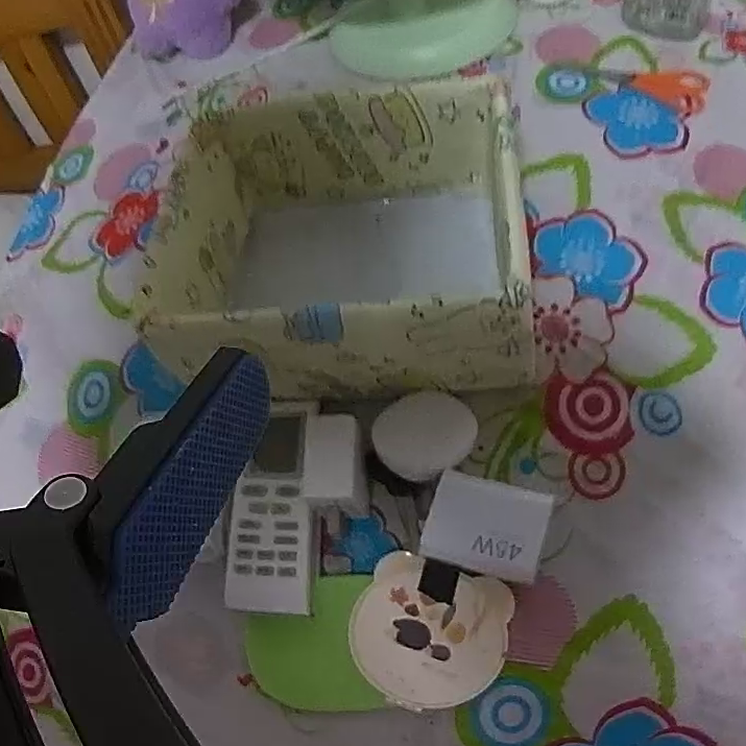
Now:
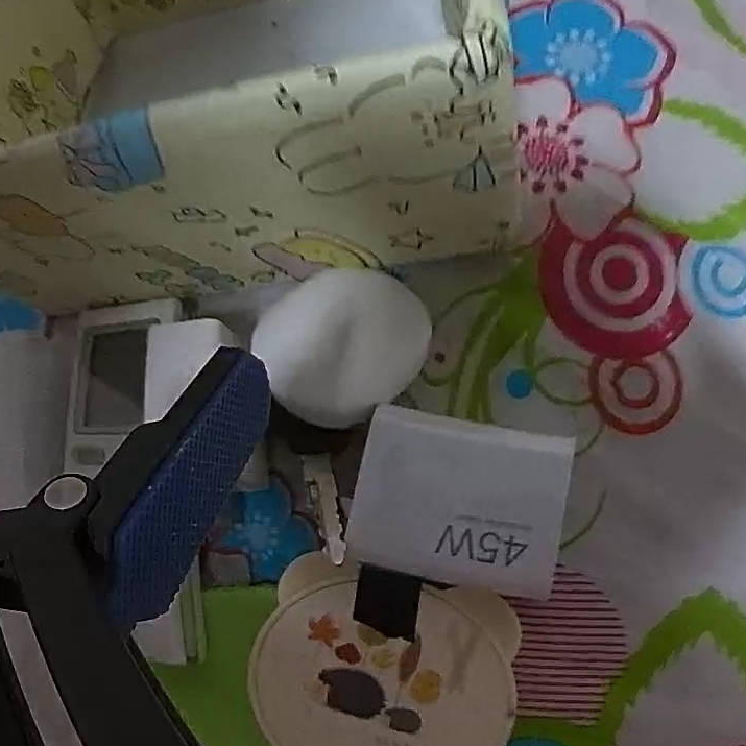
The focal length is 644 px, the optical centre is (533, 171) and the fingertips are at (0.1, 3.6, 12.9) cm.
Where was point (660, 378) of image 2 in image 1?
[612, 467]
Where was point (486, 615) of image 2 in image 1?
[495, 595]
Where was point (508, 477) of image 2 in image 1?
[515, 512]
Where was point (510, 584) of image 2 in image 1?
[510, 572]
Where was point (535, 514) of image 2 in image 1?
[528, 533]
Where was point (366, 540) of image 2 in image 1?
[431, 544]
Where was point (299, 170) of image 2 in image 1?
[417, 342]
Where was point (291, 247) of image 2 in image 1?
[399, 378]
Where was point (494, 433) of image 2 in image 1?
[509, 489]
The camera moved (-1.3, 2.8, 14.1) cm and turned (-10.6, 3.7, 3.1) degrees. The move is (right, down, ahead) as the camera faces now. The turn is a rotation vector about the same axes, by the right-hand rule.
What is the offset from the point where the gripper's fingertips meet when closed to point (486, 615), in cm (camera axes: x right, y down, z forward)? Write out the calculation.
Match in image 1: (495, 595)
Lens distortion: too large to triangulate
Depth by eye ≈ 14.6 cm
Right of the camera ≈ -1.3 cm
Down from the camera ≈ 12.2 cm
From the fingertips = (right, down, depth) − fingertips = (-1.3, 12.2, 14.6) − (0.1, 3.6, 12.9) = (-1.4, 8.6, 1.7) cm
Between the fingers? no
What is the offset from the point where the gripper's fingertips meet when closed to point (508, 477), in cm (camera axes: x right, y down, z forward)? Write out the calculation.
Match in image 1: (515, 512)
Lens distortion: too large to triangulate
Depth by eye ≈ 15.3 cm
Right of the camera ≈ -0.6 cm
Down from the camera ≈ 7.9 cm
From the fingertips = (right, down, depth) − fingertips = (-0.6, 7.9, 15.3) − (0.1, 3.6, 12.9) = (-0.7, 4.3, 2.4) cm
Between the fingers? no
